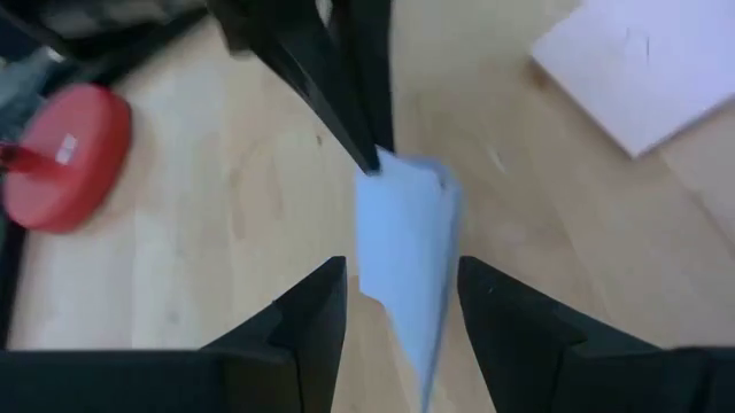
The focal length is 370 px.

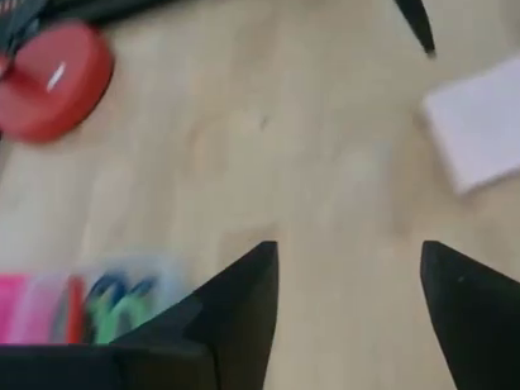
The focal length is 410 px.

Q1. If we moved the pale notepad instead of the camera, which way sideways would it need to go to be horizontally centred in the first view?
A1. left

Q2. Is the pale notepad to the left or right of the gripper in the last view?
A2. right

